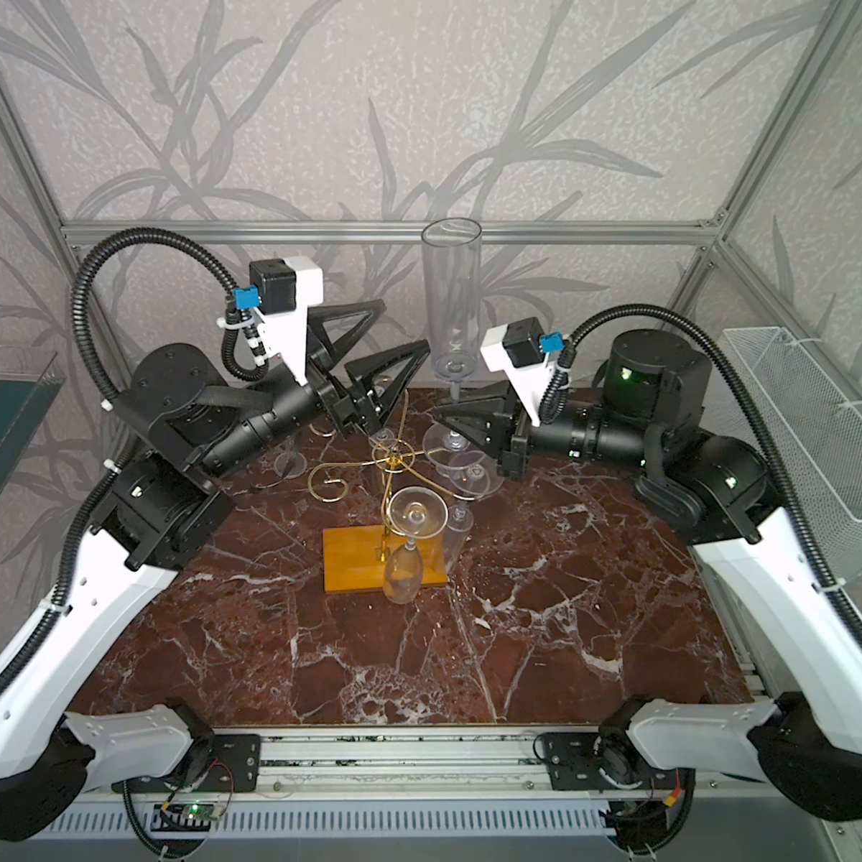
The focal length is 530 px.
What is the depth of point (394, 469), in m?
0.699
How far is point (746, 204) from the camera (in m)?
0.911
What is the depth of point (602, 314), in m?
0.445
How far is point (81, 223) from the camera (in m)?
0.954
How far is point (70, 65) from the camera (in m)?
0.778
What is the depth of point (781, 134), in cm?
82.5
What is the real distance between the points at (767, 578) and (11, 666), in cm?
55.7
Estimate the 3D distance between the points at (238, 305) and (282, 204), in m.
0.653
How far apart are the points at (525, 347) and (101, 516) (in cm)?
36.0
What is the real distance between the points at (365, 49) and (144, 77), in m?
0.335
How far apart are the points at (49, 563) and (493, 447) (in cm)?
85.6
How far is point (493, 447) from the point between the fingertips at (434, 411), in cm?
7.1
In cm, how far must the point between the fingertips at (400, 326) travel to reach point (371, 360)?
7.3
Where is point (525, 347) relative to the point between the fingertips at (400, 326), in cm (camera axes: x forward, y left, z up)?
-3.5, -9.9, -2.4
